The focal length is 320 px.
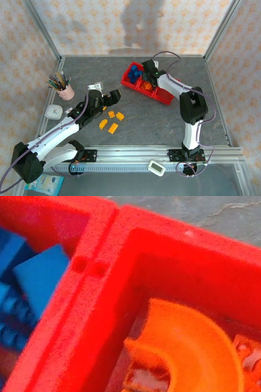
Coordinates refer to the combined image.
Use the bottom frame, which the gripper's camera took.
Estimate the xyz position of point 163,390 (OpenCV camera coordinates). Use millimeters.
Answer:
(18, 54, 174)

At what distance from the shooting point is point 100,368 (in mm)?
177

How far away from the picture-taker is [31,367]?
0.130 meters

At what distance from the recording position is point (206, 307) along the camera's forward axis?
7.80 inches

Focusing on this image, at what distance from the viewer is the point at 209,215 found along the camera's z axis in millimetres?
234

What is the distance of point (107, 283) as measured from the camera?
140 mm

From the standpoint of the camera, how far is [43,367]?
0.130 meters

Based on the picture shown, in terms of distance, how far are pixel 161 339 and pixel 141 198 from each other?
12.8 centimetres

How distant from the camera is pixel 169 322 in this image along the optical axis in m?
0.163

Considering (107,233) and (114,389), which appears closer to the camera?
(107,233)

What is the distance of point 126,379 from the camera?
18.1 cm

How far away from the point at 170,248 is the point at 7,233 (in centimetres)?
11.0

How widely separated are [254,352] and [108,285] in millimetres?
99

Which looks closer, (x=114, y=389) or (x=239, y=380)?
(x=239, y=380)

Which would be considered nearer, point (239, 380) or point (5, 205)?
point (239, 380)

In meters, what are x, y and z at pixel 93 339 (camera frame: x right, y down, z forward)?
(-0.017, 0.021, 0.148)

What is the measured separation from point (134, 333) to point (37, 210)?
91mm
